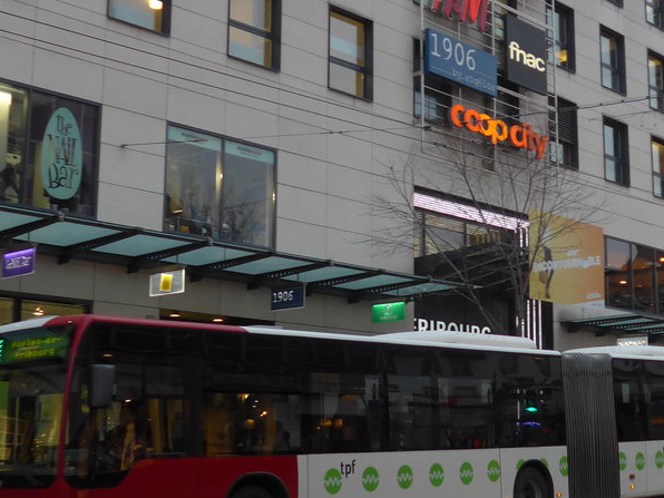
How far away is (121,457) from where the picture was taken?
479 inches

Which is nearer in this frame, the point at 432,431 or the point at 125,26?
the point at 432,431

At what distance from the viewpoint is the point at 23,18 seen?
2054 cm

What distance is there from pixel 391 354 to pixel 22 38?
10.0 metres

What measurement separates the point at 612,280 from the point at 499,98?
310 inches

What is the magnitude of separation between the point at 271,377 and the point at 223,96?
11033 millimetres

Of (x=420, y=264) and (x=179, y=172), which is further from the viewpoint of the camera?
(x=420, y=264)

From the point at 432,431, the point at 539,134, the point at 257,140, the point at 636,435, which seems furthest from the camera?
the point at 539,134

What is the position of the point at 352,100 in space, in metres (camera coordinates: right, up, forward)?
(0.51, 3.66, 26.52)

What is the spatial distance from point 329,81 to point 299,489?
552 inches

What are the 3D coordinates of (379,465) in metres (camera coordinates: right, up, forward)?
(0.66, -3.01, 14.96)

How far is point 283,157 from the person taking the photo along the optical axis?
24596 millimetres

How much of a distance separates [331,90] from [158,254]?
23.2 ft

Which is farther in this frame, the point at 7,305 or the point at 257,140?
the point at 257,140

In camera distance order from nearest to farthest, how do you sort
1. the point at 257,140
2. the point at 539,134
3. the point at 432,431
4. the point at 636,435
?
1. the point at 432,431
2. the point at 636,435
3. the point at 257,140
4. the point at 539,134

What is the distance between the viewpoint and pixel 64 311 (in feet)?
69.0

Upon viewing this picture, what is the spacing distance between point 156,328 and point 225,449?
5.72 ft

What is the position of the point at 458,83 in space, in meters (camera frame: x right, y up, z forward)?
(3.39, 4.45, 28.70)

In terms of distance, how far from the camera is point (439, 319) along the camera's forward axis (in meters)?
27.8

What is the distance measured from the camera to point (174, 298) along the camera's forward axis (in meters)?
22.2

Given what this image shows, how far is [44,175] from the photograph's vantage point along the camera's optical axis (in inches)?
808

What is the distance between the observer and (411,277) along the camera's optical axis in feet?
79.0

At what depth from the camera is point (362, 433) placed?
48.8 ft
